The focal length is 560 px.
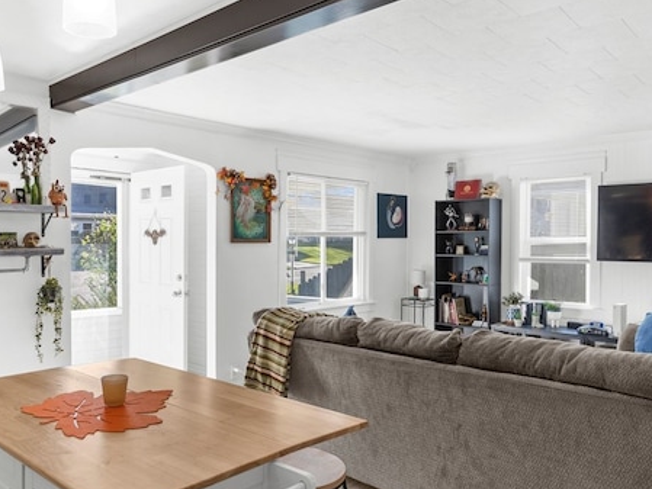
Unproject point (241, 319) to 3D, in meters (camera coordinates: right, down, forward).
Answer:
(-0.76, 0.68, 5.02)

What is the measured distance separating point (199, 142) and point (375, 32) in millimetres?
2282

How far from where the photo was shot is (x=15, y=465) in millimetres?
1462

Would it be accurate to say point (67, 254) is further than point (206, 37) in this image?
Yes

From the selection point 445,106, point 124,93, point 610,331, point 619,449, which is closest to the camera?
point 619,449

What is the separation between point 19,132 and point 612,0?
3323 mm

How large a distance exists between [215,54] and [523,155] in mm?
4411

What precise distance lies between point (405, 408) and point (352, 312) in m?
1.54

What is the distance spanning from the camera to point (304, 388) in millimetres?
3158

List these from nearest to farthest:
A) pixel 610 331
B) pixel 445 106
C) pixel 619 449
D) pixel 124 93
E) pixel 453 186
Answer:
pixel 619 449 < pixel 124 93 < pixel 445 106 < pixel 610 331 < pixel 453 186

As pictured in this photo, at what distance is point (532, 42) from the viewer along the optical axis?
3.02m

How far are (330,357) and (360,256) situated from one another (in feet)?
11.5

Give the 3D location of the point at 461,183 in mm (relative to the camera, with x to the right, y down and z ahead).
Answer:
(1462, -664, 6290)

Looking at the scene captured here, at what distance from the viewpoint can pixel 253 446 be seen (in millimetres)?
1420

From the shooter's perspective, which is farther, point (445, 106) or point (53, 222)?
point (445, 106)

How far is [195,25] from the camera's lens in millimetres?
2537

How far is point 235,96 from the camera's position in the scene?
155 inches

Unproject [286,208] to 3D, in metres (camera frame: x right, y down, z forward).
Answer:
(-0.39, -0.35, 5.50)

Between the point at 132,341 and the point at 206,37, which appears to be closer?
the point at 206,37

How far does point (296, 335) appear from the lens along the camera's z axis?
3.20 m

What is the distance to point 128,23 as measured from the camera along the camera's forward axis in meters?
2.60

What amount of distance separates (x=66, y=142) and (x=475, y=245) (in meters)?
4.36

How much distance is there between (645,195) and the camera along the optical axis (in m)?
5.22
